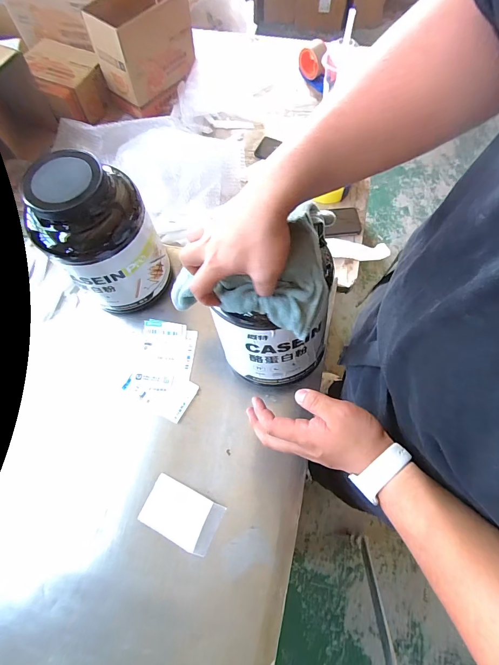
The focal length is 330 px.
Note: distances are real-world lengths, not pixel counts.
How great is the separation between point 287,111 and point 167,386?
87.1cm

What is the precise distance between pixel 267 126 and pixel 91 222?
0.69 meters

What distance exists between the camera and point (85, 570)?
0.52m

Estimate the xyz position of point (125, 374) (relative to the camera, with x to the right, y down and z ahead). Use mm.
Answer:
(-241, 81, 646)

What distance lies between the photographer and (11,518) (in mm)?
582

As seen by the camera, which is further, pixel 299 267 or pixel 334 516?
pixel 334 516

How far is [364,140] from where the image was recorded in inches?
11.22

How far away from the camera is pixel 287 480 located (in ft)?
1.88

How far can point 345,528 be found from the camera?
120.2cm

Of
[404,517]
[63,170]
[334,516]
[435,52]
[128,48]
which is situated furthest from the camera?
[334,516]

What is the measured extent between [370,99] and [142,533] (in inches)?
24.92

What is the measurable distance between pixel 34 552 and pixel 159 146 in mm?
868

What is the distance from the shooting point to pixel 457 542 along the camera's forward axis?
0.958 feet

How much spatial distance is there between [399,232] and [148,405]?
1.59 m

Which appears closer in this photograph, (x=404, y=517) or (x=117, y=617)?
(x=404, y=517)

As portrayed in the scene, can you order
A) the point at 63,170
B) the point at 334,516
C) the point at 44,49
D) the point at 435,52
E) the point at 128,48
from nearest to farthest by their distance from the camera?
the point at 435,52, the point at 63,170, the point at 128,48, the point at 44,49, the point at 334,516

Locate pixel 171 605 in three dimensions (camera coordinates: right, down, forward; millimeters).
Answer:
(-119, 415, 506)

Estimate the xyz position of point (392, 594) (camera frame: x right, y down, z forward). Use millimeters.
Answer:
(510, 934, 1189)

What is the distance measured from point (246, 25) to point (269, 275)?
1688 mm

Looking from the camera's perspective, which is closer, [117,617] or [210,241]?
[210,241]

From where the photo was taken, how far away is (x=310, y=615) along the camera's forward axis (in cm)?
114.8

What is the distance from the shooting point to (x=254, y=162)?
900 mm

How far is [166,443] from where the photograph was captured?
0.59m
